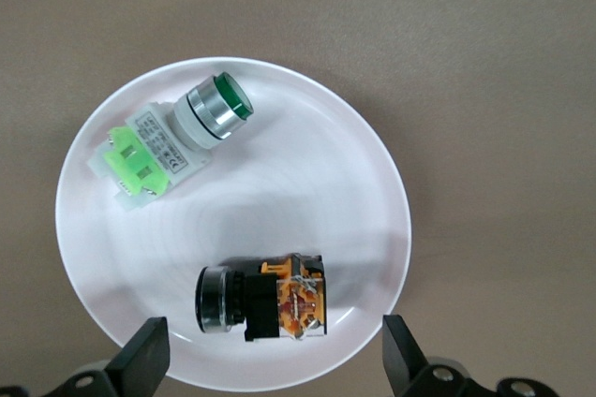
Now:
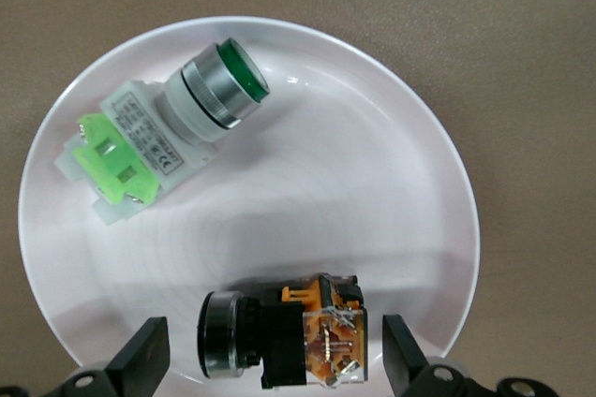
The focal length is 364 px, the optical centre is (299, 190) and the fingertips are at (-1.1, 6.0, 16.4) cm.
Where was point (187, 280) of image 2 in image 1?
[186, 257]
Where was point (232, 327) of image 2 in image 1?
[222, 293]
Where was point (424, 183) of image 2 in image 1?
[372, 183]
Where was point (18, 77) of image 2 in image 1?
[55, 95]
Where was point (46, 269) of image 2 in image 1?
[74, 247]
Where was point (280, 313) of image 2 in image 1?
[259, 282]
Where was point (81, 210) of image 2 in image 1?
[105, 200]
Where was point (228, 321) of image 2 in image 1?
[219, 289]
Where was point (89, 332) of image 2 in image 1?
[108, 300]
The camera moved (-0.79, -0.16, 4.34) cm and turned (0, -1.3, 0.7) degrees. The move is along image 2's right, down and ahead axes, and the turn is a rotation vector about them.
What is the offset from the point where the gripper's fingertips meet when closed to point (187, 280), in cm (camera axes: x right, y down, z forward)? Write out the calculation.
In image 1: (186, 257)
Lens distortion: small
Without the rotation = (186, 257) rotated by (0, 1.3, -0.7) degrees = (196, 258)
Disparity in y = 258 − 280 = -22 px
Pixels from centre = 258 − 190 = 68 px
Depth = (focal length × move down − pixels from centre × move ahead) ÷ disparity = (364 × (-0.16) − 68 × 4.34) ÷ (-22) = (-58.24 − 295.12) ÷ (-22) = -353.36 ÷ (-22) = 16.1 cm
Right of the camera = (x − centre x) × depth ÷ focal length = (187 − 299) × 16.1 ÷ 364 = -5.0 cm
Down from the camera = (y − centre y) × depth ÷ focal length = (280 − 190) × 16.1 ÷ 364 = 4.0 cm
Offset = (right, down, depth) − fingertips = (-5.0, 4.0, 16.1) − (-1.1, 6.0, 16.4) = (-3.9, -2.0, -0.3) cm
Between the fingers? no
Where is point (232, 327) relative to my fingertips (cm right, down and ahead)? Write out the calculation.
In image 1: (222, 293)
Lens distortion: small
Without the rotation = (222, 293) rotated by (0, 1.3, -0.7) degrees = (232, 293)
Disparity in y = 293 − 327 = -34 px
Pixels from centre = 293 − 190 = 103 px
Depth = (focal length × move down − pixels from centre × move ahead) ÷ disparity = (364 × (-0.16) − 103 × 4.34) ÷ (-34) = (-58.24 − 447.02) ÷ (-34) = -505.26 ÷ (-34) = 14.9 cm
Right of the camera = (x − centre x) × depth ÷ focal length = (232 − 299) × 14.9 ÷ 364 = -2.7 cm
Down from the camera = (y − centre y) × depth ÷ focal length = (327 − 190) × 14.9 ÷ 364 = 5.6 cm
Offset = (right, down, depth) − fingertips = (-2.7, 5.6, 14.9) − (-1.1, 6.0, 16.4) = (-1.6, -0.4, -1.5) cm
Between the fingers? yes
